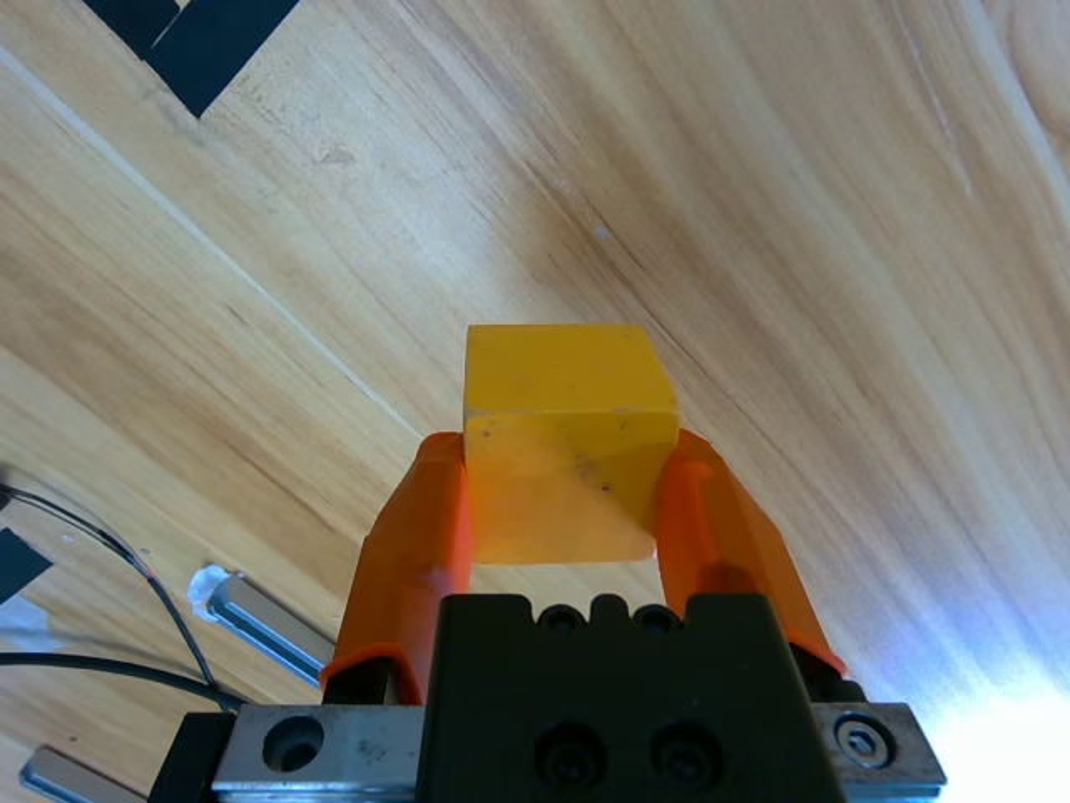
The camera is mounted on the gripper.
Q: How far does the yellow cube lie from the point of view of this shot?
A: 5 inches, roughly.
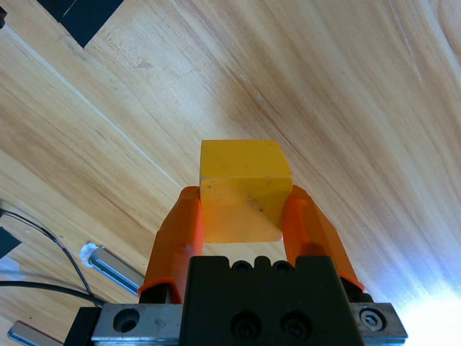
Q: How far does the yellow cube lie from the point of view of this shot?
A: 5 inches, roughly.
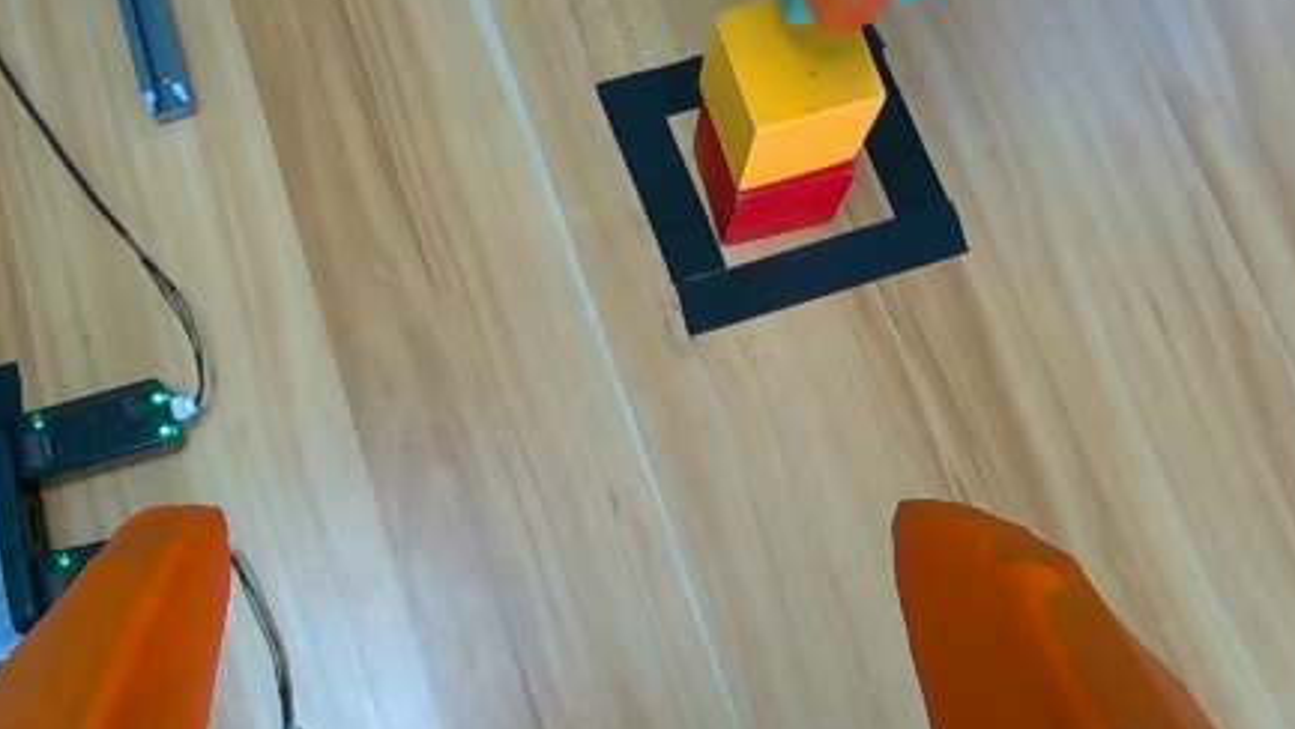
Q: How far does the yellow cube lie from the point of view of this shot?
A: 13 inches, roughly.
